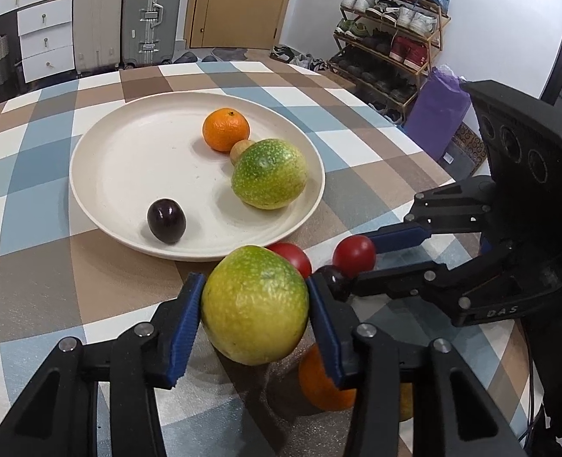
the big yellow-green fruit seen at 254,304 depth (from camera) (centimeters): 9.4
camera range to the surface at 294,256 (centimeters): 14.3
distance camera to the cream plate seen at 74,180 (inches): 5.3
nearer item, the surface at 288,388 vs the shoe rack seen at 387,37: surface at 288,388
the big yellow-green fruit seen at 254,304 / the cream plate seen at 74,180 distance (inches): 5.6
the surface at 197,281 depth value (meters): 0.108
